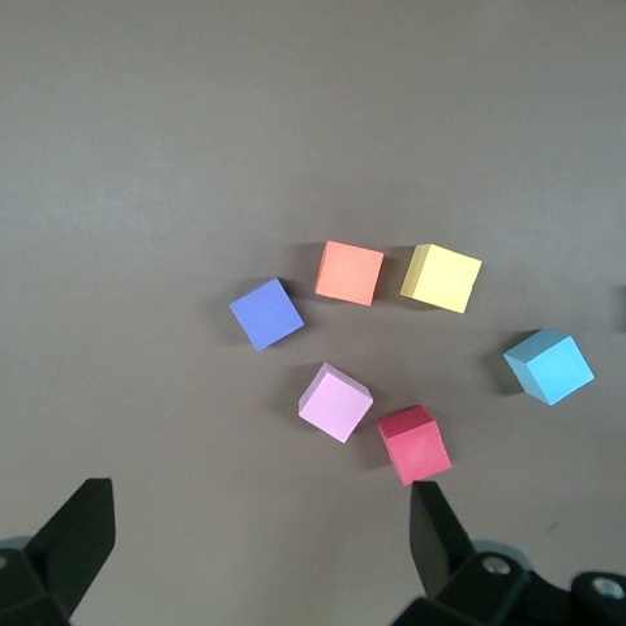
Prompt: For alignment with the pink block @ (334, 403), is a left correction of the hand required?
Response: no

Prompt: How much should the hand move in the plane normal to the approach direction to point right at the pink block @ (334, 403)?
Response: right: 5.6cm and down: 6.9cm

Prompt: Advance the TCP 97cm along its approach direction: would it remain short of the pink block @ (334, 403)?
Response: no

